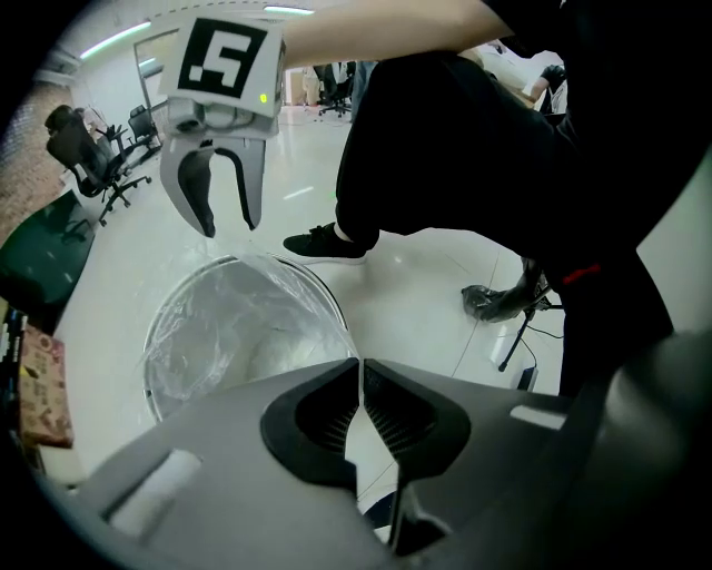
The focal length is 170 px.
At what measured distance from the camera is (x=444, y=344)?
0.463 m

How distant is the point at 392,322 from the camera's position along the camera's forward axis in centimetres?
48.6

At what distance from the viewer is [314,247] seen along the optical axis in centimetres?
51.5

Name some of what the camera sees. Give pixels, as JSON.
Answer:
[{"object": "bag", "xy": [240, 333]}]

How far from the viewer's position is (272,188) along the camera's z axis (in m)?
0.771

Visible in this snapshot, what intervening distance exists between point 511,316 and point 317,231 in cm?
63.0

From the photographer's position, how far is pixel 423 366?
42.4 cm

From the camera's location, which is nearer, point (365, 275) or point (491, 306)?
point (491, 306)

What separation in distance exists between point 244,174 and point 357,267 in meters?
0.457

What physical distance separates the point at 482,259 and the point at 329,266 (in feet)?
2.225

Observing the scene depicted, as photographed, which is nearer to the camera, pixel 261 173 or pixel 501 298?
pixel 261 173

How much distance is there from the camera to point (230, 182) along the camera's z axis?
801 millimetres

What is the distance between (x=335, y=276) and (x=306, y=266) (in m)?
0.106

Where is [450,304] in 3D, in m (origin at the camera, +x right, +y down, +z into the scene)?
(0.317, 0.087, 0.536)

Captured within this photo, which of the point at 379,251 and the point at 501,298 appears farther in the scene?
the point at 379,251

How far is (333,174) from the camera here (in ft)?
2.933

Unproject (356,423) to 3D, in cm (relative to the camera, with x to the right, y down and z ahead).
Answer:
(-0.5, 36.1, 34.3)

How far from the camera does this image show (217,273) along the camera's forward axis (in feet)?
0.577
